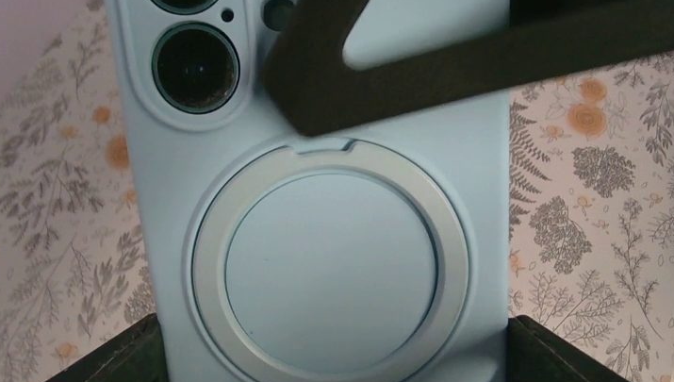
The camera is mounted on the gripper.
pixel [628, 288] distance from viewpoint:
370 millimeters
viewer distance to pixel [442, 29]:
76 millimeters
more distant: pixel [572, 153] or pixel [240, 208]:
Pixel [572, 153]
